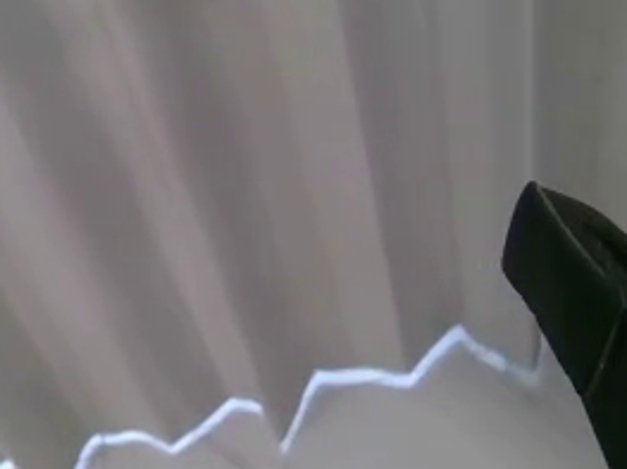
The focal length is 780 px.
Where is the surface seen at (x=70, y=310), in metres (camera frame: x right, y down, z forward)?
(-0.358, 0.114, 1.100)

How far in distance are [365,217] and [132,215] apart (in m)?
0.328

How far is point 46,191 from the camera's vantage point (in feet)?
3.113

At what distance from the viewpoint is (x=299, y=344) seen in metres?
1.281

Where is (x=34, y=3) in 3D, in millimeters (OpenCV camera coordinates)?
(-298, -249, 790)

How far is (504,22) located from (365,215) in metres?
0.308

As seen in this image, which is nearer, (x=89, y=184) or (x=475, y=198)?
(x=89, y=184)

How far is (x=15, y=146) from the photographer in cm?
89.2

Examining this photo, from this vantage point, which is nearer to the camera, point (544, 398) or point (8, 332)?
point (8, 332)

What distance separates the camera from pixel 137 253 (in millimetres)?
1061

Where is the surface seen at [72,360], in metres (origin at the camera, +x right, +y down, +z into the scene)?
(-0.380, 0.201, 1.180)

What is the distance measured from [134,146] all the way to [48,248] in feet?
0.654

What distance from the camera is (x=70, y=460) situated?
129.0 centimetres

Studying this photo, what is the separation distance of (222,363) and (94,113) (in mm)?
517

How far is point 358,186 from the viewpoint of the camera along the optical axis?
1086mm

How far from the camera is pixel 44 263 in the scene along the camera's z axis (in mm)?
1028

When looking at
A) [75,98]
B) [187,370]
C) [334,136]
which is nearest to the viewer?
[75,98]

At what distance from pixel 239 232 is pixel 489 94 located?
367 millimetres

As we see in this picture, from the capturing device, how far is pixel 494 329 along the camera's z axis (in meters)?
1.323

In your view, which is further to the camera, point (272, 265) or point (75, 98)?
point (272, 265)

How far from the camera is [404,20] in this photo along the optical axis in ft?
3.093

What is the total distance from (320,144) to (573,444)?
0.606 m

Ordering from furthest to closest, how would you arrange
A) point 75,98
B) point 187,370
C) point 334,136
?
point 187,370
point 334,136
point 75,98
